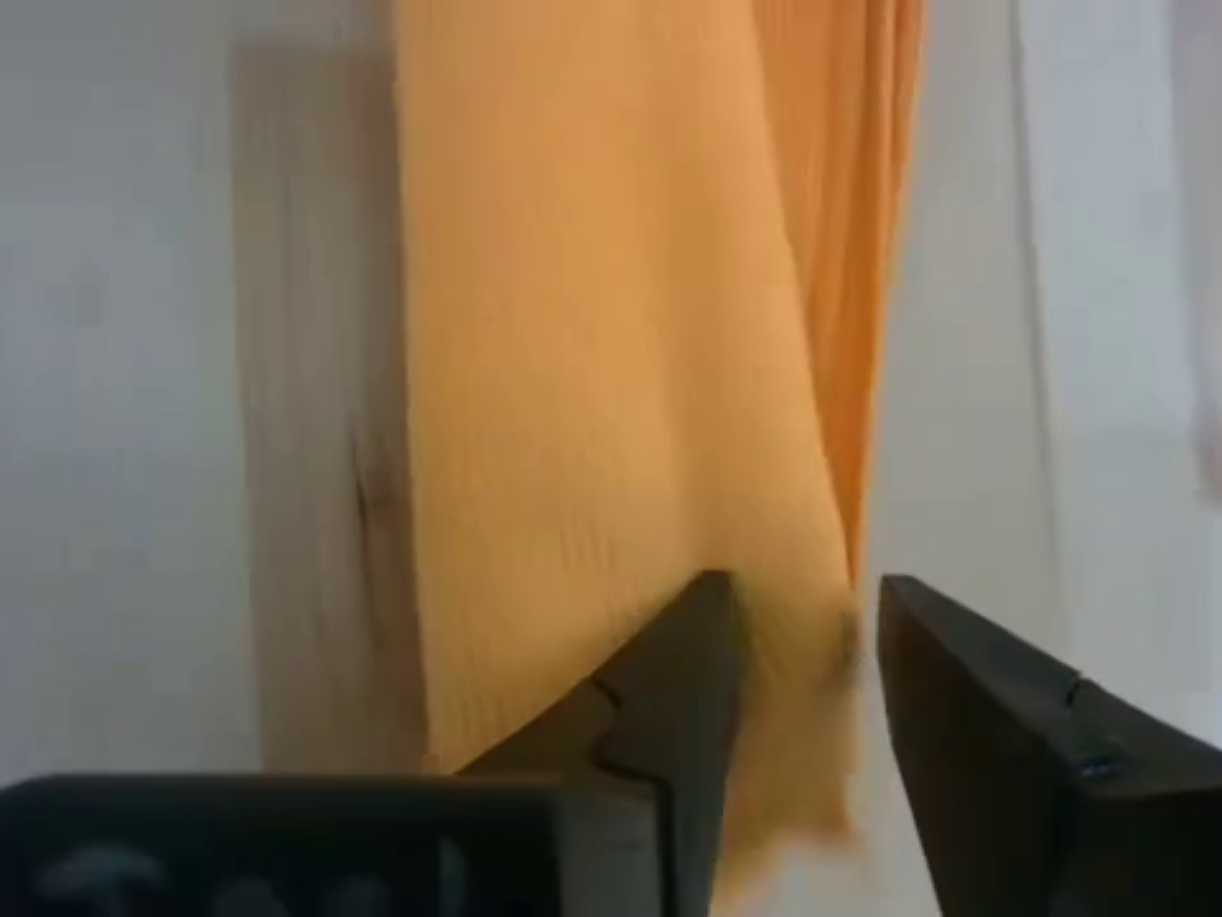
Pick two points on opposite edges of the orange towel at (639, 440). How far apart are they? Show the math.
Physical size ≈ 6.5 cm
Opposite edges: (413, 440), (866, 440)
Size in pixels = 866 - 413 = 453 px
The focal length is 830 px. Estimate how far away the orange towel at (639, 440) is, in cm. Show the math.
Distance = focal length * physical size / size in pixels = 830 * 6.5 / 453 = 11.9 cm
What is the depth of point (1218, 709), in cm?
16.0
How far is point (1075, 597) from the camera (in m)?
0.145
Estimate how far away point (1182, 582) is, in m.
0.157
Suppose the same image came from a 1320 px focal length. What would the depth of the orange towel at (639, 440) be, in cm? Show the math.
Distance = focal length * physical size / size in pixels = 1320 * 6.5 / 453 = 18.9 cm
